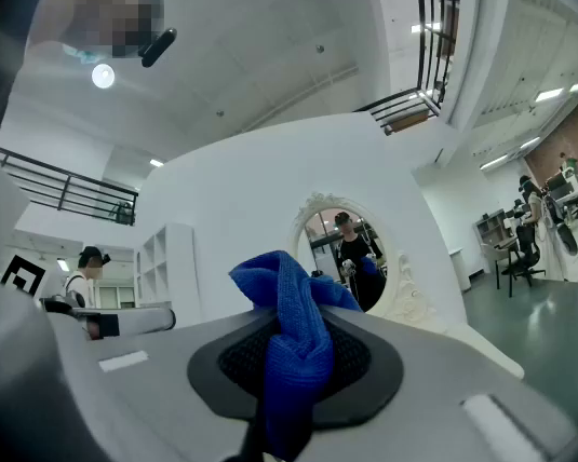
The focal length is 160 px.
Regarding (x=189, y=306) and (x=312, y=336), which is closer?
(x=312, y=336)

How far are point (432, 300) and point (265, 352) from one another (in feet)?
2.669

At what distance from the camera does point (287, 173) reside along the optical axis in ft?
3.310

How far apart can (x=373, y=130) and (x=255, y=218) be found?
92.4 cm

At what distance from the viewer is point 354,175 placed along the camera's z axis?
807 millimetres

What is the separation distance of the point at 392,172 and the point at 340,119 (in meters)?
0.512

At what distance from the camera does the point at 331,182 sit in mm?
862

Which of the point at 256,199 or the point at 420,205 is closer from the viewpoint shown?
the point at 420,205

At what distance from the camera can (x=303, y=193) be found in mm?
931

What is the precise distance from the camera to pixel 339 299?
4.17 inches

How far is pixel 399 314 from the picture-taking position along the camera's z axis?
578 millimetres

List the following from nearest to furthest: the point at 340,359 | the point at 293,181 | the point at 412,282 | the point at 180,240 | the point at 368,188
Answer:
the point at 340,359 → the point at 412,282 → the point at 368,188 → the point at 293,181 → the point at 180,240

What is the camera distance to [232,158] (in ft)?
4.351

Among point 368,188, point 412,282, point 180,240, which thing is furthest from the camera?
point 180,240

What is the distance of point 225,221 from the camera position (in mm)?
1211

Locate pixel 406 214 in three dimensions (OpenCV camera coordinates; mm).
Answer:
(552, -74, 659)

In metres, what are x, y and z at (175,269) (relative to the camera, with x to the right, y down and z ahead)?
(-0.920, 0.317, 1.178)

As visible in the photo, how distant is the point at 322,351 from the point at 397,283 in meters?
0.719

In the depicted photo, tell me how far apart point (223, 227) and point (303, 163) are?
2.470 ft

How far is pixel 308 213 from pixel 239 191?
621mm

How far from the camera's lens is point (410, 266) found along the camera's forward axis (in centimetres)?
60.9

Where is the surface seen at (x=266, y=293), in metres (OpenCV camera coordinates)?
(-0.015, 0.041, 0.104)
